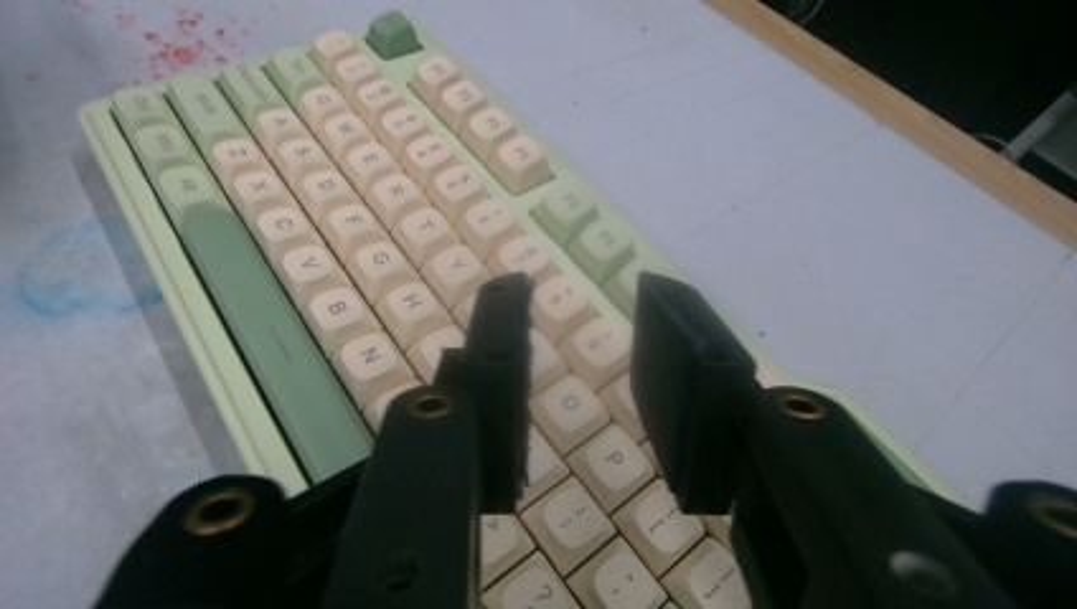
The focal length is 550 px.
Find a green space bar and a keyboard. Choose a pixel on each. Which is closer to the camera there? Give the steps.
Green space bar: at (326, 435), depth ≈ 13.8 cm
Keyboard: at (334, 183), depth ≈ 18.7 cm
Depths: 13.8 < 18.7
Closer: green space bar
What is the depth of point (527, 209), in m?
0.197
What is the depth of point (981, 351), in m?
0.235
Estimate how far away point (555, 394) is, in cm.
15.3
